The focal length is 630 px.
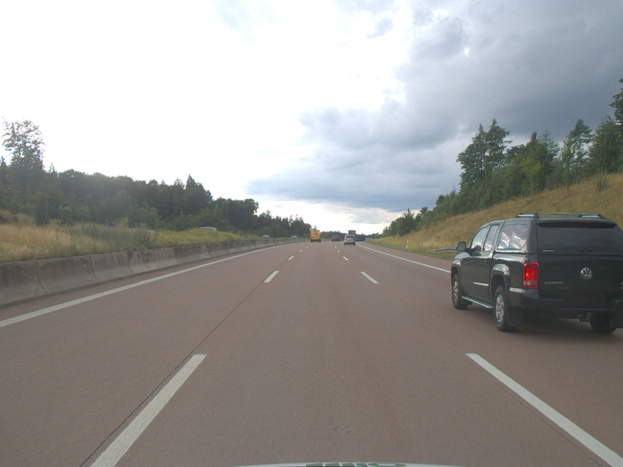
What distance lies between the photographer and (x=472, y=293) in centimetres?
1213

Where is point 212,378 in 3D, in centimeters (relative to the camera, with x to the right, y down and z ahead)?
(-105, 147, 671)

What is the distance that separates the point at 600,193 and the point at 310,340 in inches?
1597

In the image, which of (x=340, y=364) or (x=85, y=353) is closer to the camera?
(x=340, y=364)

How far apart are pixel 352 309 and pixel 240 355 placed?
17.3 ft

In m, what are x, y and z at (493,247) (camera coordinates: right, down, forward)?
(3.25, 0.24, 11.19)

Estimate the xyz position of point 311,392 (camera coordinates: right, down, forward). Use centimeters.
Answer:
(0, 146, 608)

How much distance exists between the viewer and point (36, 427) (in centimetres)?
499

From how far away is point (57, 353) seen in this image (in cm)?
801

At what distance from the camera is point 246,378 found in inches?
264

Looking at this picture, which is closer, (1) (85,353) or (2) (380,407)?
(2) (380,407)

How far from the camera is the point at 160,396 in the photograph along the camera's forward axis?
5.87 metres

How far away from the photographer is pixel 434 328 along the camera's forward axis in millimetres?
10320

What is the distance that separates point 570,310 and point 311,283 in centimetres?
1192

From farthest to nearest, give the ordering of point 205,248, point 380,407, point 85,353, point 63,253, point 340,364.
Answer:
1. point 205,248
2. point 63,253
3. point 85,353
4. point 340,364
5. point 380,407

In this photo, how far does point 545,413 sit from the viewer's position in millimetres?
5482

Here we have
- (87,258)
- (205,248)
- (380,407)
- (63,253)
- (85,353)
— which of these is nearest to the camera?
(380,407)

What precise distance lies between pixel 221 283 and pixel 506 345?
38.3 feet

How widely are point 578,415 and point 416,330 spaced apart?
4.70 meters

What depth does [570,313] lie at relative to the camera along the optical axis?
25.7ft

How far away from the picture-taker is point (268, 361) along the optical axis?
7603mm

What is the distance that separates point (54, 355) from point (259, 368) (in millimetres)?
2637

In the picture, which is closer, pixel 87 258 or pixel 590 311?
pixel 590 311
